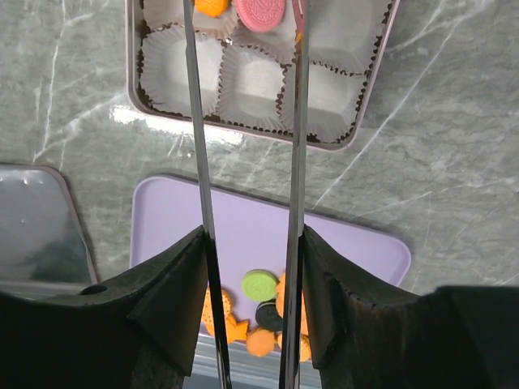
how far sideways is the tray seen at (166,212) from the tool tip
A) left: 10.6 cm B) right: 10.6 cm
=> A) left: 10.6 cm
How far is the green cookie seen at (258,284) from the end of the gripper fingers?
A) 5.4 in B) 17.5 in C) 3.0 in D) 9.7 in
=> D) 9.7 in
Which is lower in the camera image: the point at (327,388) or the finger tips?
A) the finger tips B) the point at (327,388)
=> B) the point at (327,388)
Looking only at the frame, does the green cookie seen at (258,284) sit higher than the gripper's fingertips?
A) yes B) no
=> B) no
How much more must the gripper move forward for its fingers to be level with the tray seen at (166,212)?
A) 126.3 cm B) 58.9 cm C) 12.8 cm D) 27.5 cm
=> C) 12.8 cm
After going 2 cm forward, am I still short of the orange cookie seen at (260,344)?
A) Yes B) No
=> A) Yes
